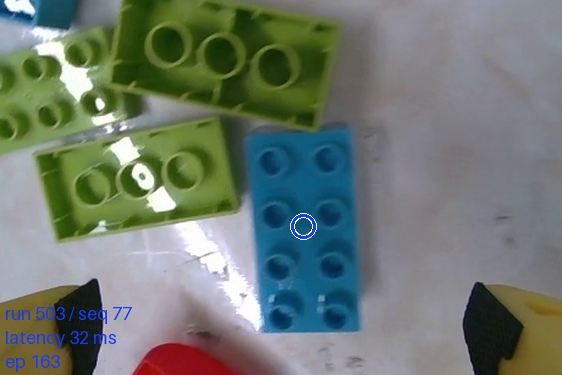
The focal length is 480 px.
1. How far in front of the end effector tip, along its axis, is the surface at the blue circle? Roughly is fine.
Approx. 5 cm.
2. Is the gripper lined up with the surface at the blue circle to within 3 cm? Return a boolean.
True
